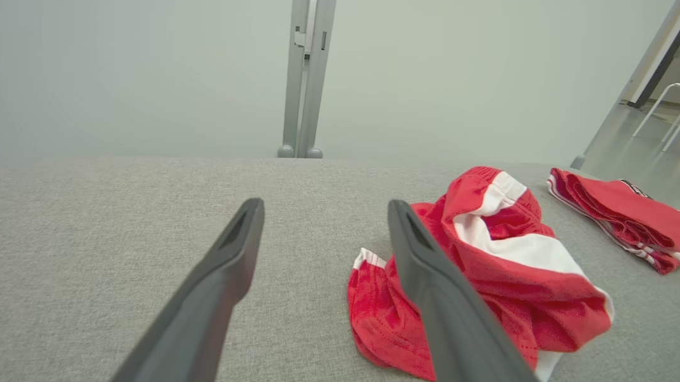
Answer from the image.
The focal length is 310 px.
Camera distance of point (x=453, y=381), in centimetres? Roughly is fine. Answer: about 6 centimetres
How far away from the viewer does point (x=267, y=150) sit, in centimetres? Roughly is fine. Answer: about 74 centimetres
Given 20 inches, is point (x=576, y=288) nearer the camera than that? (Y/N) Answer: Y
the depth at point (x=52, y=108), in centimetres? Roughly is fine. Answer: about 55 centimetres
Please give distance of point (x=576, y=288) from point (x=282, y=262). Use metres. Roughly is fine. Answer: about 0.20 metres
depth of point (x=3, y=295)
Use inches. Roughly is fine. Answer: about 7 inches
